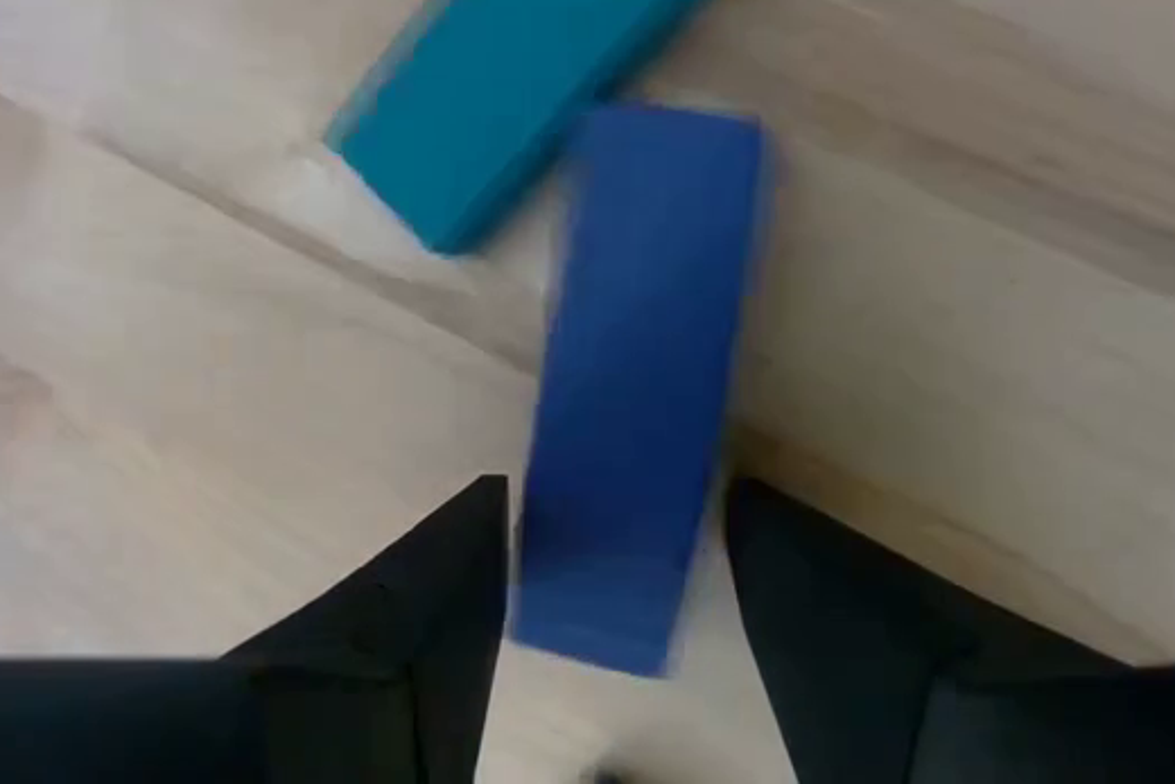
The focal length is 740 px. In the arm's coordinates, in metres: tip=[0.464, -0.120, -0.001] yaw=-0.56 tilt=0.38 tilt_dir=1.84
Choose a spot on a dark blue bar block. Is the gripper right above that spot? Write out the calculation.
Dark blue bar block: at (638, 378)
Where the gripper would land: (631, 513)
Error right in the image ≈ 0.004 m
Error up in the image ≈ 0.022 m
Image right, in the arm's axes = (cos(yaw), sin(yaw)) = (cos(-0.56), sin(-0.56)) = (0.847, -0.531)
Image up, in the arm's axes = (-sin(yaw), cos(yaw)) = (0.531, 0.847)
Move = error right * image right + error up * image up = 0.004 * (0.847, -0.531) + 0.022 * (0.531, 0.847) = (0.015, 0.017) m
Goal = tip + move = (0.464, -0.120) + (0.015, 0.017) = (0.479, -0.103) m
Length of the move = sqrt(0.015^2 + 0.017^2) = 0.023 m
Lined up (within 0.02 m)? 0.023 >= 0.02, so no
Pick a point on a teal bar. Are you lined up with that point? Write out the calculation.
Teal bar: at (516, 73)
Where the gripper would land: (631, 513)
Error right in the image ≈ -0.012 m
Error up in the image ≈ 0.060 m
Image right, in the arm's axes = (cos(yaw), sin(yaw)) = (cos(-0.56), sin(-0.56)) = (0.847, -0.531)
Image up, in the arm's axes = (-sin(yaw), cos(yaw)) = (0.531, 0.847)
Move = error right * image right + error up * image up = -0.012 * (0.847, -0.531) + 0.060 * (0.531, 0.847) = (0.022, 0.057) m
Goal = tip + move = (0.464, -0.120) + (0.022, 0.057) = (0.486, -0.063) m
Length of the move = sqrt(0.022^2 + 0.057^2) = 0.061 m
Lined up (within 0.02 m)? 0.061 >= 0.02, so no
